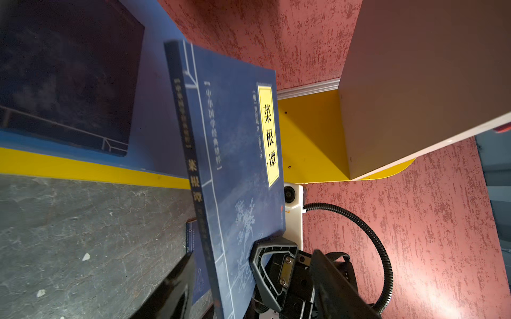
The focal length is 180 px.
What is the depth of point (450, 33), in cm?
10.6
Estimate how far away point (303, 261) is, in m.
0.22
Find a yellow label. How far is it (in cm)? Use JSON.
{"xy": [270, 141], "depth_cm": 18.3}
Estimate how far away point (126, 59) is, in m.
0.17
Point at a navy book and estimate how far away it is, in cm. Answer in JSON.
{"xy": [224, 92], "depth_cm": 10.8}
